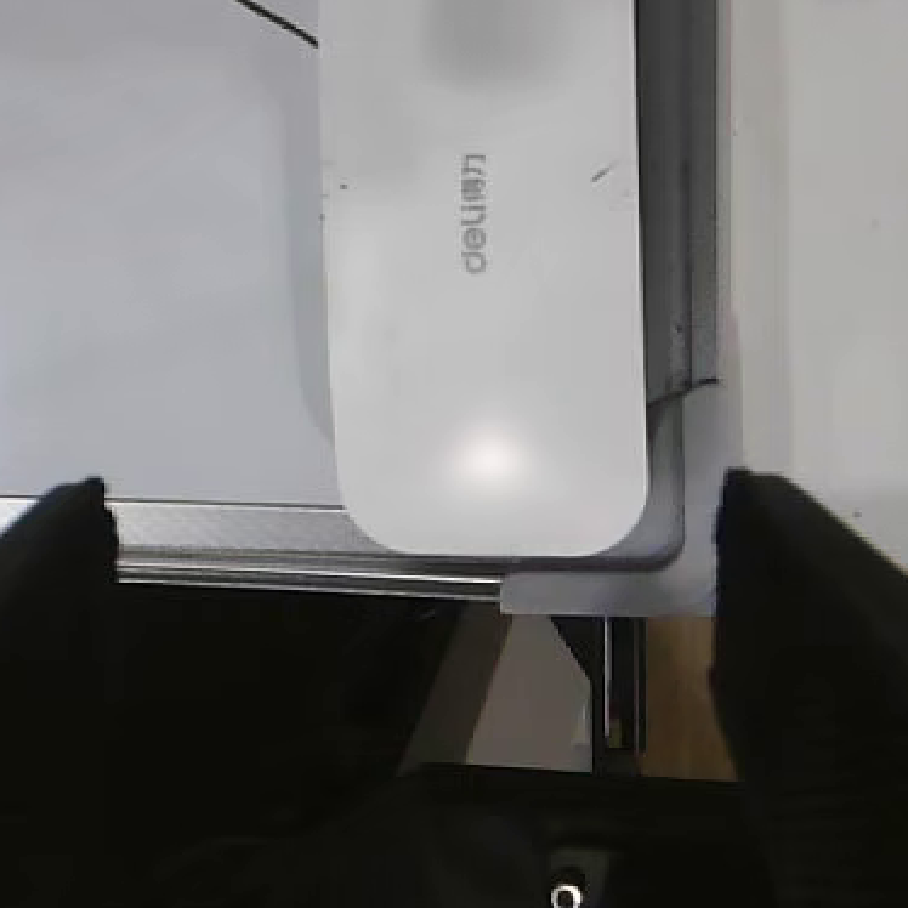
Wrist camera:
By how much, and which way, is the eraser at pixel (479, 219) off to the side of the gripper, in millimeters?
Best guess: 15 mm to the right.
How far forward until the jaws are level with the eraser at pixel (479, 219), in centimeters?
That'd be 11.1 cm.
